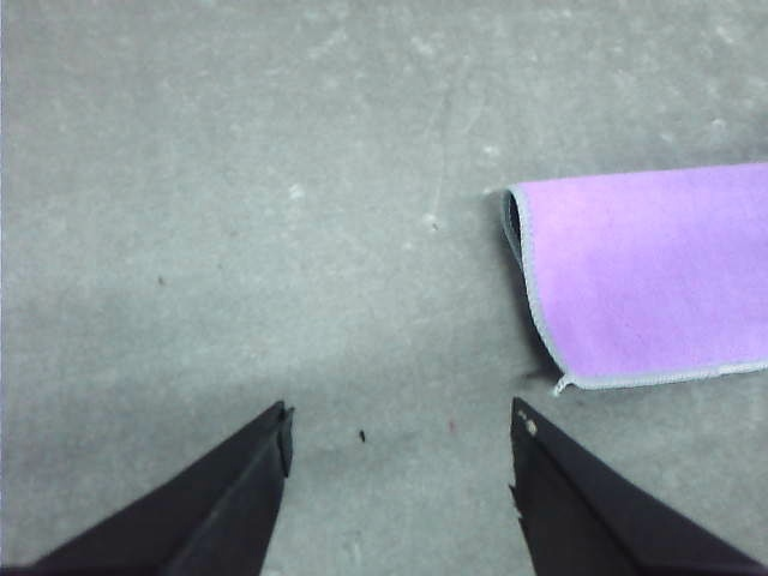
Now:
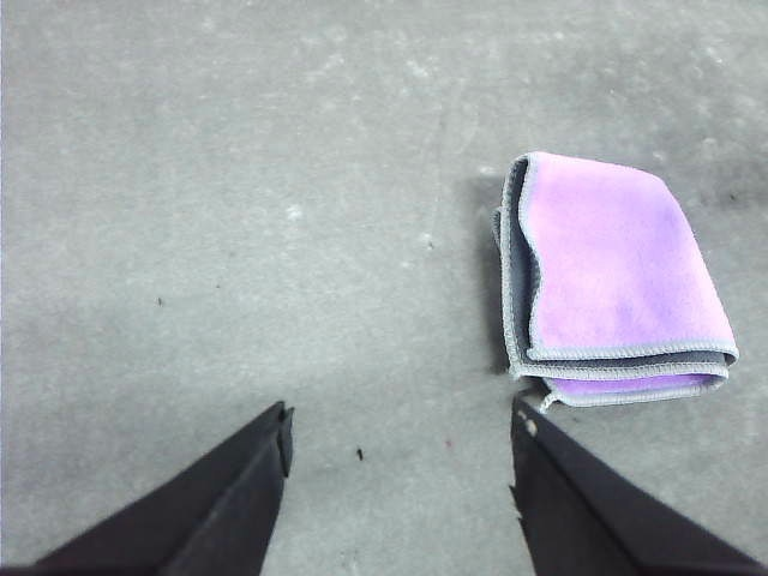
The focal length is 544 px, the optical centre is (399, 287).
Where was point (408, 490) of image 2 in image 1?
[410, 471]
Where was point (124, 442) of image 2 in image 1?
[125, 422]
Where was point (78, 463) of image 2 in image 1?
[79, 443]
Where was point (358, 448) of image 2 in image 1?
[360, 429]
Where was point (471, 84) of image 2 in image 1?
[476, 62]
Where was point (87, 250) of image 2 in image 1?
[86, 228]
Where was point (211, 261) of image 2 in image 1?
[212, 240]
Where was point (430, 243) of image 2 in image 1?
[434, 224]
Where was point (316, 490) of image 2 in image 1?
[318, 471]
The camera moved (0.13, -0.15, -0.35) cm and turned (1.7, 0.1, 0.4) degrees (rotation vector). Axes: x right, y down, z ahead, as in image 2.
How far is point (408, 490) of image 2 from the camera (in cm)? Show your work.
Same point in image 1: (410, 471)
Lens distortion: small
With the camera's turn undone = (410, 471) rotated by (-1.7, -0.1, -0.4) degrees = (411, 489)
Parallax in x = 411 - 408 = 3 px, too small to triangulate
Estimated depth ≈ 25.5 cm
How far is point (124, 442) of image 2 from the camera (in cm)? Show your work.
Same point in image 1: (125, 422)
Lens distortion: small
With the camera's turn undone = (125, 422) rotated by (-1.7, -0.1, -0.4) degrees = (123, 441)
Parallax in x = 123 - 124 = -1 px, too small to triangulate
Estimated depth ≈ 24.5 cm
